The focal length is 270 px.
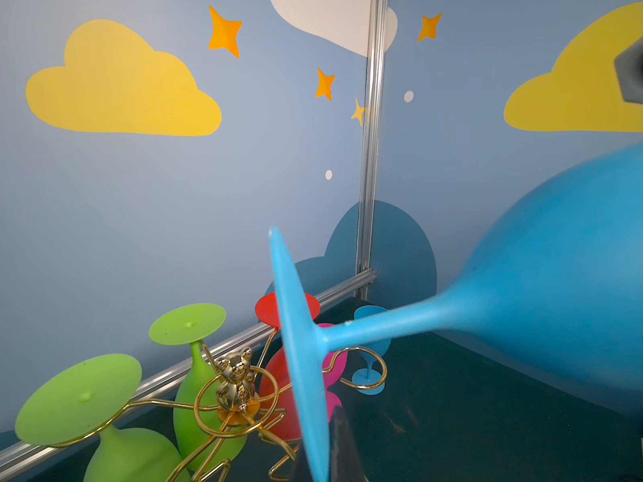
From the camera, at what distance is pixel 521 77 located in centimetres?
58.0

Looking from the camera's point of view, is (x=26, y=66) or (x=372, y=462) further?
(x=372, y=462)

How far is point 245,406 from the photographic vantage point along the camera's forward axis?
0.670 feet

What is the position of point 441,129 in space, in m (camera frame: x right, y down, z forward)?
(0.300, -0.254, 0.700)

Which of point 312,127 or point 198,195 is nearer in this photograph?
point 198,195

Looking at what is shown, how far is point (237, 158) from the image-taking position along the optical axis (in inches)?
21.91

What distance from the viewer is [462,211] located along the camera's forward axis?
0.702 meters

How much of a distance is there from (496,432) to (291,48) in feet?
2.675

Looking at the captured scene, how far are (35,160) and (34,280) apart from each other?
6.02 inches

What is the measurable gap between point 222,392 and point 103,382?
97 mm

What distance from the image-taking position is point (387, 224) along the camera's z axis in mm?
861

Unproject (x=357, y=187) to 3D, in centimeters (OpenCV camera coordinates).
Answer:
(11.1, -14.8, 85.6)

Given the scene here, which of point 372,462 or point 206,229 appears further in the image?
point 206,229

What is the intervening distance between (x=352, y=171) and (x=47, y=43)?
24.91 inches

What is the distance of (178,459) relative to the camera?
258 millimetres

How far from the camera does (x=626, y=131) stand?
493 millimetres

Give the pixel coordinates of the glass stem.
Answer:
[380,325]

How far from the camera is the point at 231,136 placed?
540mm
